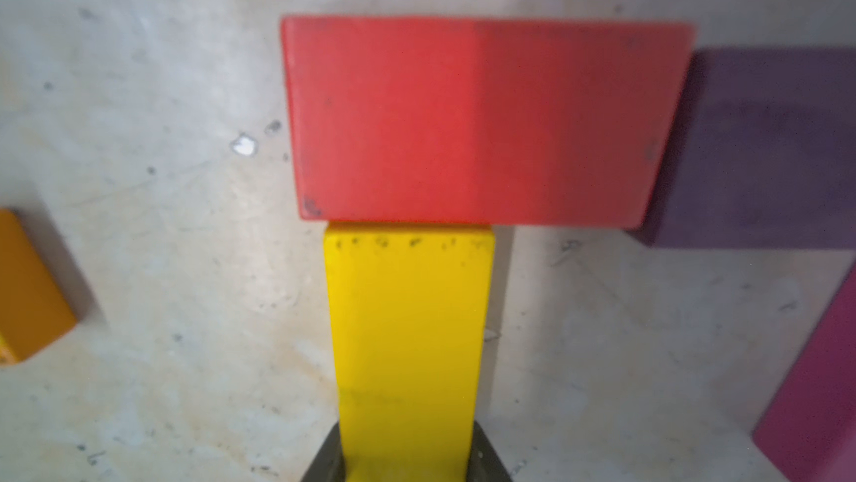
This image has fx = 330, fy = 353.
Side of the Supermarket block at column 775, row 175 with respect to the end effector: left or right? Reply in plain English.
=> From the hand's current position, the Supermarket block at column 775, row 175 is to the right.
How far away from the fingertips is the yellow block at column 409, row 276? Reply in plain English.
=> Right now, the yellow block at column 409, row 276 is 54 mm from the gripper tips.
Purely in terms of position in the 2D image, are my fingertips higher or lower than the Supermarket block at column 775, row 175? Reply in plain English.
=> The fingertips are lower in the 2D image.
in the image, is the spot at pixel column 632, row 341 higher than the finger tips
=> Yes.
